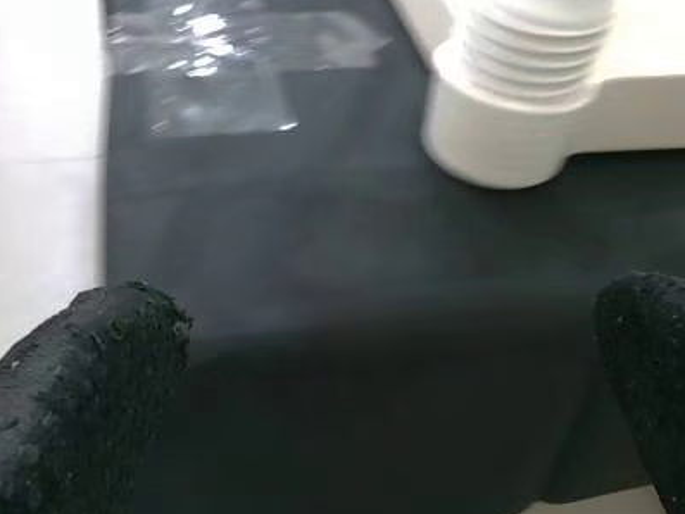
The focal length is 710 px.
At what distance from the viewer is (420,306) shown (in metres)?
0.22

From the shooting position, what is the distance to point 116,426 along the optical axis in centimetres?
7.8

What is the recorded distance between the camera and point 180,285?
0.21 m

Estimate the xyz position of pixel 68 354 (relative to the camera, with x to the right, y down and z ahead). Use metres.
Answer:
(-0.029, 0.010, 0.073)

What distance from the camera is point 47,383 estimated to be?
2.68 inches

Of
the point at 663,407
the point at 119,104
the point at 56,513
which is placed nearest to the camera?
the point at 56,513

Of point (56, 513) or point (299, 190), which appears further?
point (299, 190)

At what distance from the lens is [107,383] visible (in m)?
0.08

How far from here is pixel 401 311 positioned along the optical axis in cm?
21.9

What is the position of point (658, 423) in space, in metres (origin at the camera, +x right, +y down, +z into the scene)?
(0.039, 0.021, 0.087)

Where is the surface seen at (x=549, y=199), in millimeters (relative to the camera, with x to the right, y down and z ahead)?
(75, -21, 255)

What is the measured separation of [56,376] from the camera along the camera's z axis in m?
0.07

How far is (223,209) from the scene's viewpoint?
9.44 inches

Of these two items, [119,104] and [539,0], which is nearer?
[539,0]

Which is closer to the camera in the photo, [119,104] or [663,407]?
[663,407]

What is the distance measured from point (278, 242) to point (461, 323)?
0.07m

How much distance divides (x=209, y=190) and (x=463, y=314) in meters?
0.10

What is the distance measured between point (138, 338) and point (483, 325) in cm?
15.2

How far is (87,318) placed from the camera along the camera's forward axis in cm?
8.0

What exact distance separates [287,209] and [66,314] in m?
0.16

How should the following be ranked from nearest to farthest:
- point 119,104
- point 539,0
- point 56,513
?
point 56,513
point 539,0
point 119,104

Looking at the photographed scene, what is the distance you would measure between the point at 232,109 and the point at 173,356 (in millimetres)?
199

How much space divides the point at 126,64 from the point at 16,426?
0.853ft
